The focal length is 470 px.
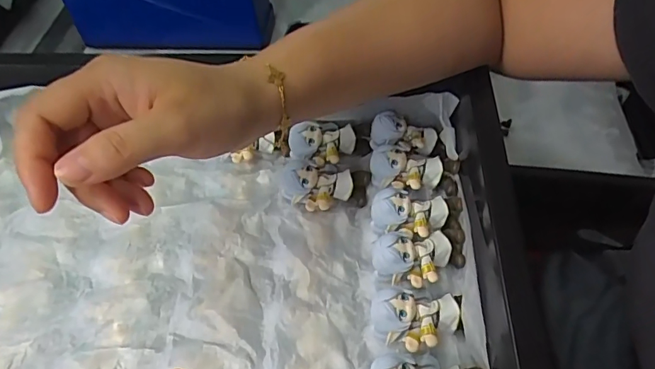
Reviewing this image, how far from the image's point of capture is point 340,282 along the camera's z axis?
313 mm

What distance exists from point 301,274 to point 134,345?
0.375ft

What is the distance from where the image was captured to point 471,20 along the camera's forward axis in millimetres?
307

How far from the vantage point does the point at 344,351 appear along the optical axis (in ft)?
0.935

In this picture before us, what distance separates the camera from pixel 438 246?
30.2 cm

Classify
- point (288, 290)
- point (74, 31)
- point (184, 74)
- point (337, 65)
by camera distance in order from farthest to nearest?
point (74, 31)
point (288, 290)
point (337, 65)
point (184, 74)

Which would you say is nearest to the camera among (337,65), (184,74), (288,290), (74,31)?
(184,74)

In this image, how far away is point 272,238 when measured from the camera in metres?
0.335

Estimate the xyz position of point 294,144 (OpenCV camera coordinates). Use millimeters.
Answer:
(-25, -30, 357)

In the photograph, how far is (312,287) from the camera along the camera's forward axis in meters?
0.307

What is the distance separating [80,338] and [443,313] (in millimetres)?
227

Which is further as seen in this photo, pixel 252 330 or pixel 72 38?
pixel 72 38

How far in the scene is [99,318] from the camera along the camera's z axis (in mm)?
302

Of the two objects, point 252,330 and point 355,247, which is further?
point 355,247

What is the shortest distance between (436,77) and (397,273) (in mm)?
134

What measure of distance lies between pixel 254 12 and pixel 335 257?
0.304 metres

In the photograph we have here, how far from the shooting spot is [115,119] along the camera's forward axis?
20.7cm

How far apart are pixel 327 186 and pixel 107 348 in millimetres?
176

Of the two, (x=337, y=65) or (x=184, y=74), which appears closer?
(x=184, y=74)

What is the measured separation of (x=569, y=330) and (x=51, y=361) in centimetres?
39.4

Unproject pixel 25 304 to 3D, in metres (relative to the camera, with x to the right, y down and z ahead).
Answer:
(-0.199, 0.079, 0.307)

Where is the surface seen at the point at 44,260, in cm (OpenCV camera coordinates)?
(-19.8, 5.3, 32.6)

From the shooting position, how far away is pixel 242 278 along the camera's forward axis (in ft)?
1.033
